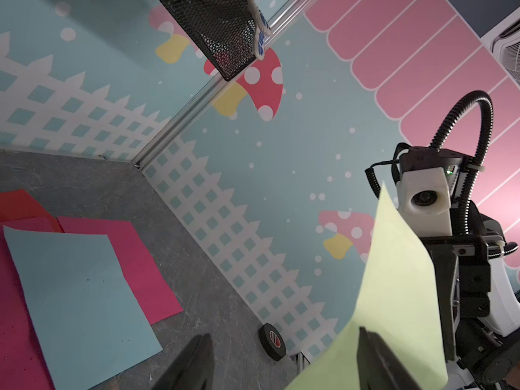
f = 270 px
end effector to the magenta sheet @ (14,367) axial:
9.8 centimeters
the light blue sheet @ (96,336) ahead of fingertips along the gripper's pointing direction:
16.6 centimeters
wrist-cam gripper alignment to the magenta sheet @ (14,367):
Left: 25.7 centimeters; down: 16.3 centimeters
hand lateral shift for the light blue sheet @ (96,336):
Left: 23.6 centimeters
